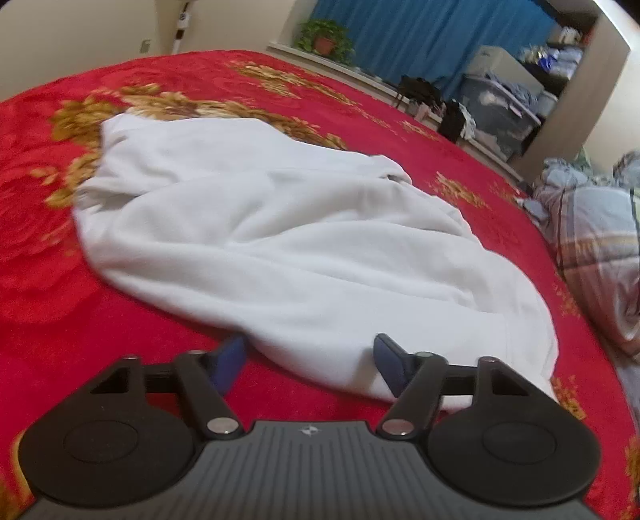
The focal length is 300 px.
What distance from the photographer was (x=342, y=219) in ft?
0.846

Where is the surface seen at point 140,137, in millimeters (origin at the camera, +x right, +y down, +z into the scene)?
(-149, -113, 210)

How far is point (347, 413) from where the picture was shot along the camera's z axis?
0.151 metres

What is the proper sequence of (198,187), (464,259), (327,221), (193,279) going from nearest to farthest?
1. (193,279)
2. (198,187)
3. (327,221)
4. (464,259)

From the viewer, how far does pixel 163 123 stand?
0.247 meters

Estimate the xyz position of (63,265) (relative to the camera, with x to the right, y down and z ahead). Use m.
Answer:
(-0.155, -0.001, 0.137)

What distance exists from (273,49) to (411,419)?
206.4cm

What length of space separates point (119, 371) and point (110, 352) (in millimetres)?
59

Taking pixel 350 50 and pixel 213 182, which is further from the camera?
pixel 350 50

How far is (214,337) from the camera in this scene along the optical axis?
15.4cm

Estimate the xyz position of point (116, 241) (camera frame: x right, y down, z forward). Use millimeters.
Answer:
(-111, -15, 143)

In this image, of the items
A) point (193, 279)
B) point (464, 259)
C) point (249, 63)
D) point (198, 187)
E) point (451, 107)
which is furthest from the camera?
point (451, 107)

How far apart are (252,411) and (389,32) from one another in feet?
8.631

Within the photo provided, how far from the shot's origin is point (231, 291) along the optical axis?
16.3 cm

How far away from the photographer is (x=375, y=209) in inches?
11.09

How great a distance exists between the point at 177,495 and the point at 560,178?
5.338 ft

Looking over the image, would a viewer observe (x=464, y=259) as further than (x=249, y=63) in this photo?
No

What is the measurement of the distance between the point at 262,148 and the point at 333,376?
22.9 centimetres

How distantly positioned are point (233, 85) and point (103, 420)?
26.94 inches

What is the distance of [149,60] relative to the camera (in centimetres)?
54.3

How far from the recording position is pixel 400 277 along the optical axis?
237mm

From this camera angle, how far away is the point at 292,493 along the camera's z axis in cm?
4.1

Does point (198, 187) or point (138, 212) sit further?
point (198, 187)
